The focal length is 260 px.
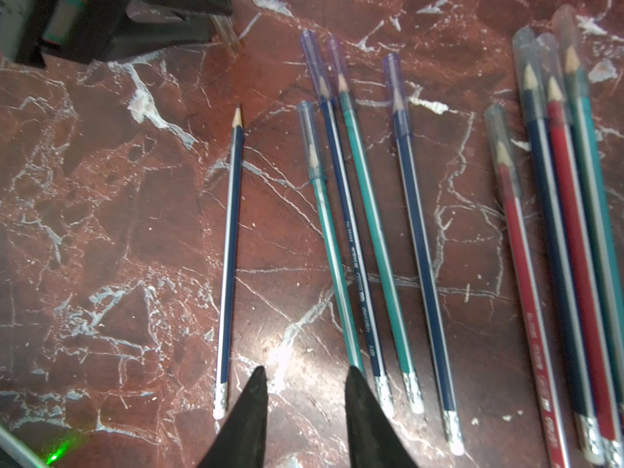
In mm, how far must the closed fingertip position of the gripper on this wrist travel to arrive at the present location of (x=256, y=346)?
75

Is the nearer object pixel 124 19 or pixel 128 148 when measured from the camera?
pixel 124 19

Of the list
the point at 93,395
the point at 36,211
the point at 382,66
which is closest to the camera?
the point at 382,66

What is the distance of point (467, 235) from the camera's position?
0.146m

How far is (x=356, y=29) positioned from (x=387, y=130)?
6.5cm

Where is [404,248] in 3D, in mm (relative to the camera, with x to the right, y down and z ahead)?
(52, 8, 151)

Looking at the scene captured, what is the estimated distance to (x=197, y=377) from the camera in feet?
0.551

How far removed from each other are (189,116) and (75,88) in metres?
0.110

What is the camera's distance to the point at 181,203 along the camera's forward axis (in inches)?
7.04

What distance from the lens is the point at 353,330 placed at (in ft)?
0.484

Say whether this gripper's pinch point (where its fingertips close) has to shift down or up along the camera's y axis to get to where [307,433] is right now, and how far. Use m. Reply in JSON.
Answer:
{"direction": "down", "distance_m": 0.058}

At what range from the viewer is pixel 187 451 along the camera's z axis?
166 mm

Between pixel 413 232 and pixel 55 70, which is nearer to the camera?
pixel 413 232

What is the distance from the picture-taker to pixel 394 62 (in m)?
0.151

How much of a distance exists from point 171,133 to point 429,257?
0.186 meters

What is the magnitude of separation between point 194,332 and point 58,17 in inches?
6.30

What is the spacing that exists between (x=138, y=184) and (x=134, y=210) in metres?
0.018

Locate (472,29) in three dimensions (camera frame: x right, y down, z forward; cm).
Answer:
(9.2, -11.0, 15.2)

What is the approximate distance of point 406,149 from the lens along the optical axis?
14.7 centimetres

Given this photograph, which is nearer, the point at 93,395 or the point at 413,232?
the point at 413,232

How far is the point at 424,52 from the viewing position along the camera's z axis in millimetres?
156

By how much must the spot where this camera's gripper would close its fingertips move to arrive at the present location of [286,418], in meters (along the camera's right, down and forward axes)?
(-0.013, 0.052, 0.060)

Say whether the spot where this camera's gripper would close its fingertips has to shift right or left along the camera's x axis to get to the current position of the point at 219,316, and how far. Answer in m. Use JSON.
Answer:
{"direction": "left", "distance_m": 0.055}

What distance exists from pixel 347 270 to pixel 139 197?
6.08 inches

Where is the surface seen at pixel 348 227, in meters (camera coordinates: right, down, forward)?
(0.020, -0.004, 0.152)

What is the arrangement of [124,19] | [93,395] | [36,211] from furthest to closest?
[36,211], [93,395], [124,19]

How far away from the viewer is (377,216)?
0.487ft
